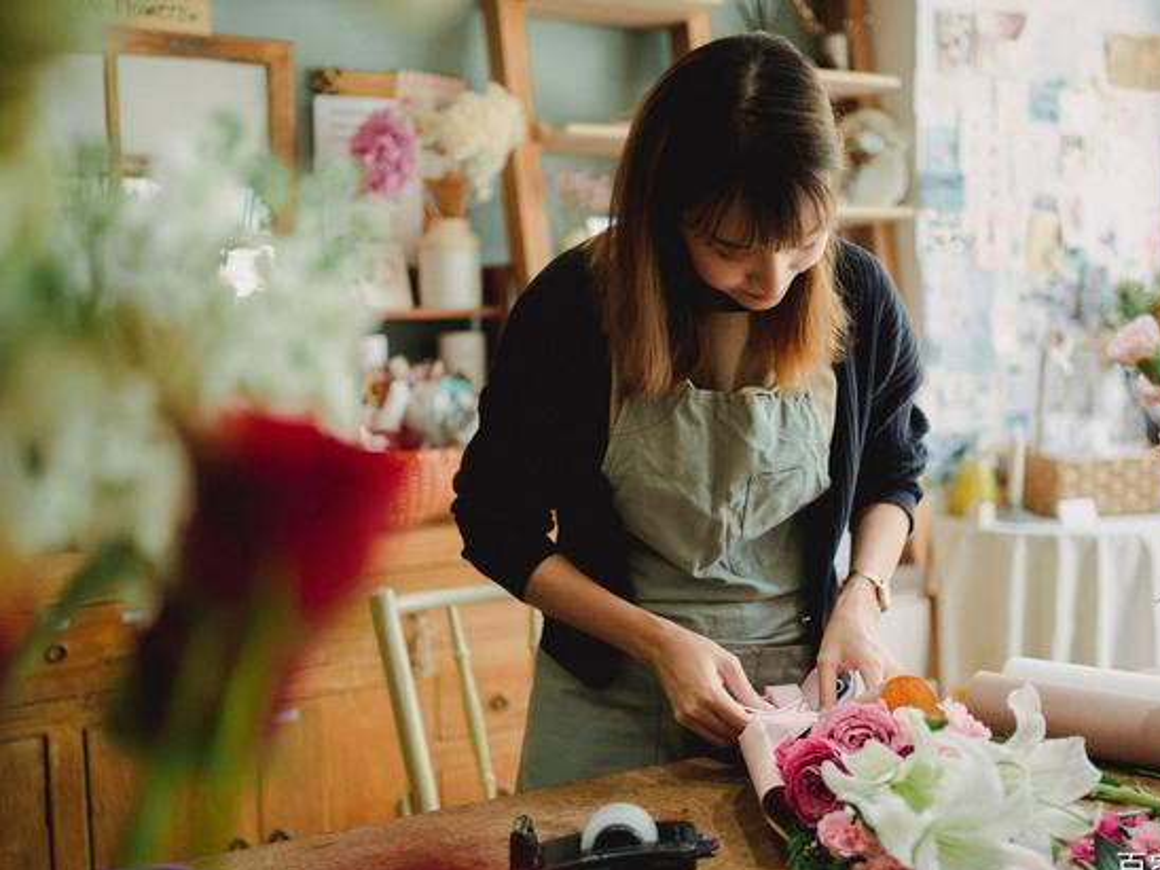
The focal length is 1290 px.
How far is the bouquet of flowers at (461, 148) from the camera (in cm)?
310.5
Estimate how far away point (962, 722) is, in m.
1.130
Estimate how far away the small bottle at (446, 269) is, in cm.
321.9
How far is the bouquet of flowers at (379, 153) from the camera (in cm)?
299.0
